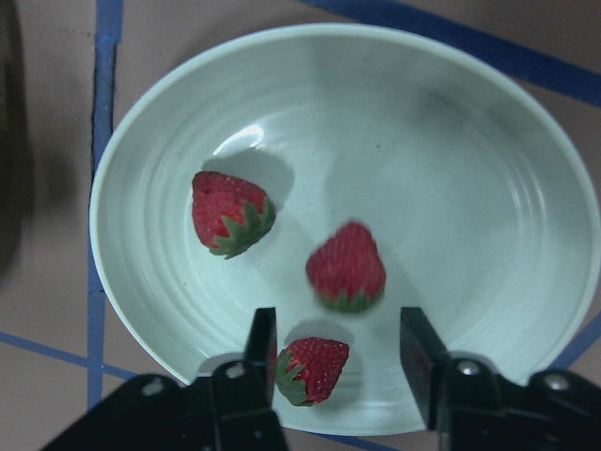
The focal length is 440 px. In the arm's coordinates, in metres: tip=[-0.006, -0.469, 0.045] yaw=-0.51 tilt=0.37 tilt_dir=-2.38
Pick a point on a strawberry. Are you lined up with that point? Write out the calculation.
Strawberry: at (232, 210)
Spot straight below the gripper: (343, 292)
Error right in the image ≈ -0.041 m
Error up in the image ≈ 0.038 m
Image right, in the arm's axes = (cos(yaw), sin(yaw)) = (cos(-0.51), sin(-0.51)) = (0.873, -0.488)
Image up, in the arm's axes = (-sin(yaw), cos(yaw)) = (0.488, 0.873)
Move = error right × image right + error up × image up = -0.041 × (0.873, -0.488) + 0.038 × (0.488, 0.873) = (-0.017, 0.053) m
New position = tip + move = (-0.006, -0.469) + (-0.017, 0.053) = (-0.023, -0.416) m
Distance to move = √((-0.017)² + 0.053²) = 0.056 m
Lined up (within 0.02 m)? 0.056 ≥ 0.02, so no
